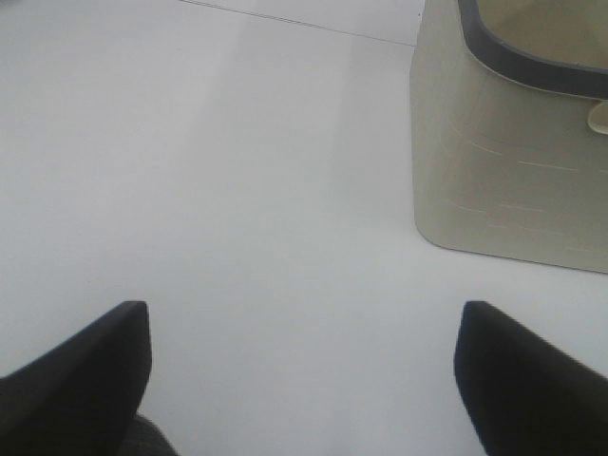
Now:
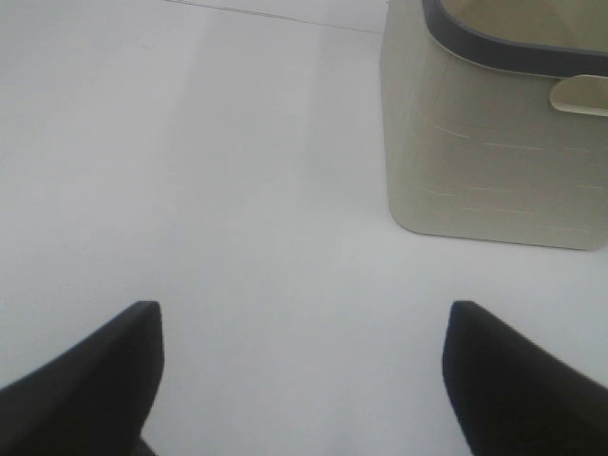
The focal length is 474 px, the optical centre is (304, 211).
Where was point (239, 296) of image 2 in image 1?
[261, 302]
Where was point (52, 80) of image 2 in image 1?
[88, 79]
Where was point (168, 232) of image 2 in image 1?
[194, 234]
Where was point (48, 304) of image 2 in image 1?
[75, 299]
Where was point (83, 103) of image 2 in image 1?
[117, 103]
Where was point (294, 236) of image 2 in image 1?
[317, 244]
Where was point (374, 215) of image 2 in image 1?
[399, 227]
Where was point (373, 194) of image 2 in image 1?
[399, 206]
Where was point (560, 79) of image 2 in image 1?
[599, 101]
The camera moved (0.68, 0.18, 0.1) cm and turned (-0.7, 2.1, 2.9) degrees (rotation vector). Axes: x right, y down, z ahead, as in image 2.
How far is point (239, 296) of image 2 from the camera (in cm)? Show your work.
Match in image 1: (261, 302)
Lens distortion: small
Corrected for the turn = (261, 302) rotated by (0.7, -2.1, -2.9) degrees = (248, 299)
Disparity in x = 248 - 239 = 9 px, too small to triangulate
Depth: about 38.2 cm
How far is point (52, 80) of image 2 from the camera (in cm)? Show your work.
Match in image 1: (88, 79)
Lens distortion: small
Corrected for the turn = (88, 79) rotated by (0.7, -2.1, -2.9) degrees = (59, 82)
Disparity in x = 59 - 52 = 7 px, too small to triangulate
Depth: about 53.3 cm
